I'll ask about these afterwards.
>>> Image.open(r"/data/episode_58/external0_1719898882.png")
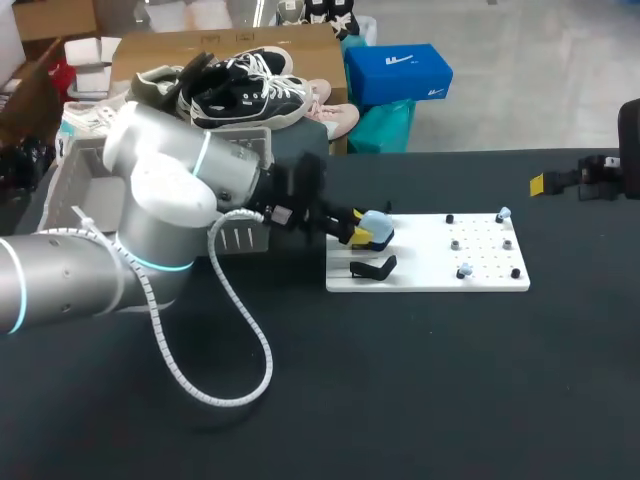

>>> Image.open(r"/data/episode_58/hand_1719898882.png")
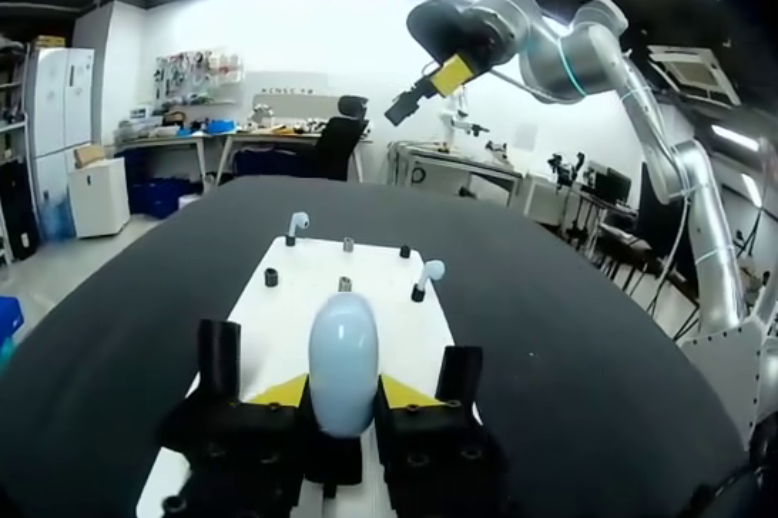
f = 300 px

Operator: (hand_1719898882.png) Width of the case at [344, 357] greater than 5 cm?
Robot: No.
